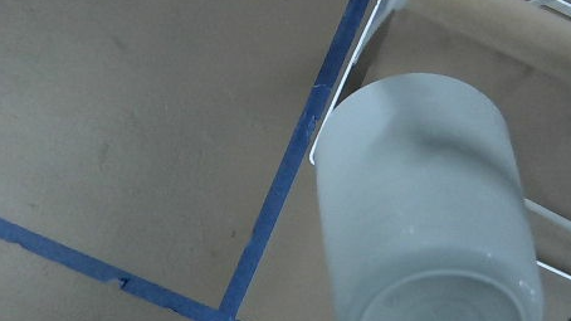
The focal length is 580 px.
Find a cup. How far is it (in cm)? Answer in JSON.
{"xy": [428, 238], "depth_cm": 15.1}
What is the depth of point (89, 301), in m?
0.310
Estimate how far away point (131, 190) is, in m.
0.310
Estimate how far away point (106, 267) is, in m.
0.310
